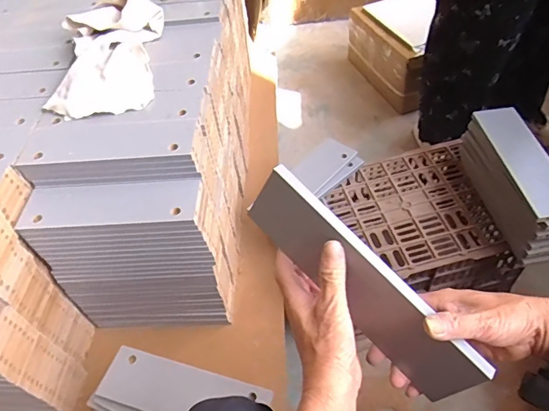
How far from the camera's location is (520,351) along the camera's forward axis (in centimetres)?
40.9

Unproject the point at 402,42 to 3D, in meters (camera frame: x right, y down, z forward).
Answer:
(0.364, -0.462, 1.237)

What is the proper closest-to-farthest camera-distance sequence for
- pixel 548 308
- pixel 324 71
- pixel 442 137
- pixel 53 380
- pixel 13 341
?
pixel 548 308 → pixel 13 341 → pixel 53 380 → pixel 442 137 → pixel 324 71

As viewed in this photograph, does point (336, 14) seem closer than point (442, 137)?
No

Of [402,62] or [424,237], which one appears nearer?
[424,237]

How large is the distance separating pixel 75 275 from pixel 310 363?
501 mm

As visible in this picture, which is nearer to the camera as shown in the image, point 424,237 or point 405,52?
point 424,237

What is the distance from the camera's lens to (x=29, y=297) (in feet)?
2.24

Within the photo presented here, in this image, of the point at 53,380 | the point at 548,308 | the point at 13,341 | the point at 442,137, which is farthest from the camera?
the point at 442,137

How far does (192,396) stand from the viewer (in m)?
0.67

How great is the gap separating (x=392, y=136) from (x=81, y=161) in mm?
911

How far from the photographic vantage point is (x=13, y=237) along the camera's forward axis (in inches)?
25.15

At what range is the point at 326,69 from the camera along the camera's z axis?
4.836 ft

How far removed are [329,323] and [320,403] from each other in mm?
67

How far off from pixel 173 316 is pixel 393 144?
80.6 cm

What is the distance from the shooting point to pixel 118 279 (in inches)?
29.59

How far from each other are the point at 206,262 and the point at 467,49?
68.4cm

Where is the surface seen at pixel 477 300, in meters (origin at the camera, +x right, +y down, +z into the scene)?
(0.191, 0.090, 0.411)

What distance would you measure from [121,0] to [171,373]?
25.93 inches

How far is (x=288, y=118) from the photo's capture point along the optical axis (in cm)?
137.8

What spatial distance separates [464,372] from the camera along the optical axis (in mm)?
389

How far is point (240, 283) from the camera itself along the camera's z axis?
0.91 m

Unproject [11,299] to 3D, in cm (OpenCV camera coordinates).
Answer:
(-37.8, 13.6, 63.6)
